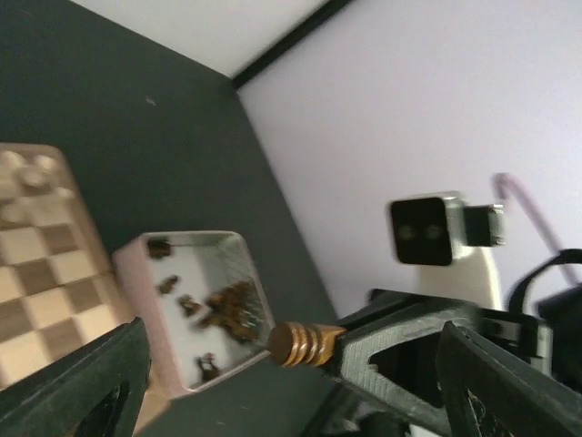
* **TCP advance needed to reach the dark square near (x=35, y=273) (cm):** 17.2
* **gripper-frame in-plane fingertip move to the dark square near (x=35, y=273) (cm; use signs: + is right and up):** [-21.9, -9.6]
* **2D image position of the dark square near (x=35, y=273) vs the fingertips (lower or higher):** higher
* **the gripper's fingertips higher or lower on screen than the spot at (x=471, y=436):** higher
